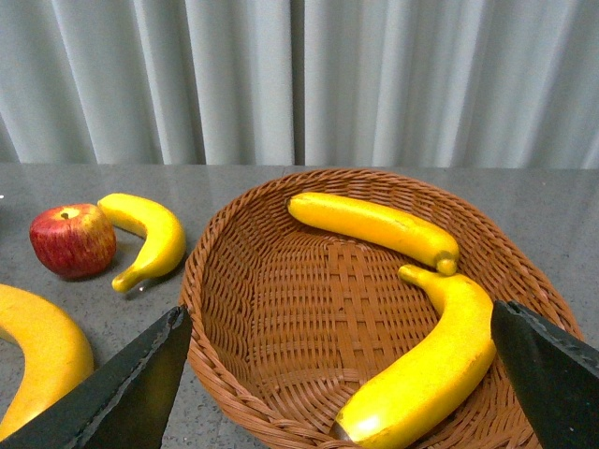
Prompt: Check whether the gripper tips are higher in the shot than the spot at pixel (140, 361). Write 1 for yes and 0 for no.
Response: 1

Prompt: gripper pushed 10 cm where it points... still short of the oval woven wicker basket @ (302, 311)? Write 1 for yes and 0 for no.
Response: 1

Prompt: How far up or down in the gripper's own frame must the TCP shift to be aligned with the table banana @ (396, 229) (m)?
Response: 0.11 down

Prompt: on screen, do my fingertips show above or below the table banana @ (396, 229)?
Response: below

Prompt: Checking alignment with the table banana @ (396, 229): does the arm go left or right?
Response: right

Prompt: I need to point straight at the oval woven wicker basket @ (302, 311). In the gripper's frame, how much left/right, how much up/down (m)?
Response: 0.01 left, then 0.15 down

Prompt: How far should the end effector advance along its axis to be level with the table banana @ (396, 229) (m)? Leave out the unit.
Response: 0.24

